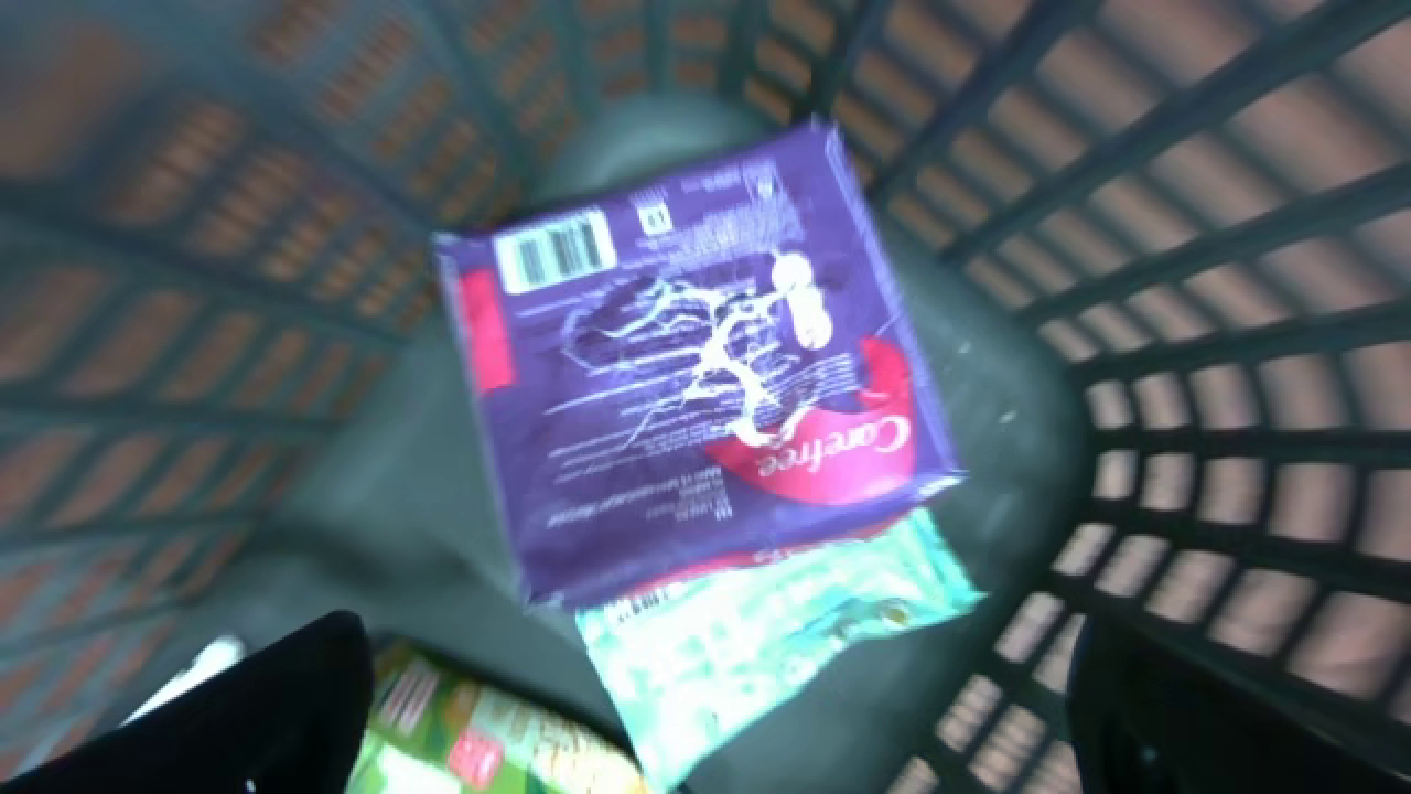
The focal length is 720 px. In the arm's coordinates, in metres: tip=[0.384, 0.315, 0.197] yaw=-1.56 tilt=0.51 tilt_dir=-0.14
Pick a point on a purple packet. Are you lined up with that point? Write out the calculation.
Purple packet: at (713, 422)
Spot straight below the gripper: (672, 530)
Gap right in the picture ≈ 0.012 m
Gap up in the picture ≈ 0.032 m
Picture right, in the arm's axes = (cos(yaw), sin(yaw)) = (cos(-1.56), sin(-1.56)) = (0.011, -1.000)
Picture up, in the arm's axes = (-sin(yaw), cos(yaw)) = (1.000, 0.011)
Move = gap right * picture right + gap up * picture up = 0.012 * (0.011, -1.000) + 0.032 * (1.000, 0.011) = (0.032, -0.012) m
New position = tip + move = (0.384, 0.315) + (0.032, -0.012) = (0.416, 0.303) m
Length of the move = sqrt(0.032^2 + (-0.012)^2) = 0.034 m
Lined up (within 0.02 m)? 0.034 >= 0.02, so no
